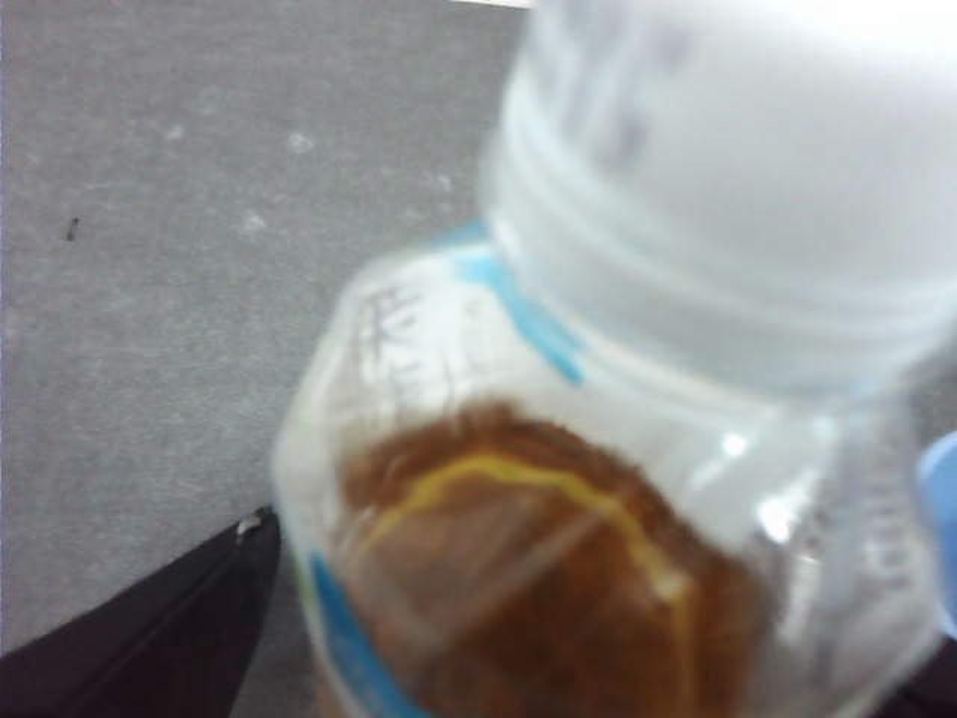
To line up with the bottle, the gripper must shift right.
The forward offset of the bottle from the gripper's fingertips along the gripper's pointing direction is 12.6cm.
